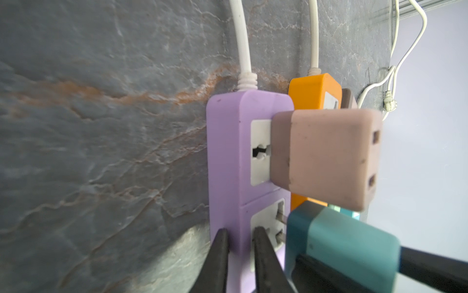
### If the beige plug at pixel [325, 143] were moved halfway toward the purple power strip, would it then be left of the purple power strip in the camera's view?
no

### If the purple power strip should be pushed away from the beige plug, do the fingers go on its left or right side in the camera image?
right

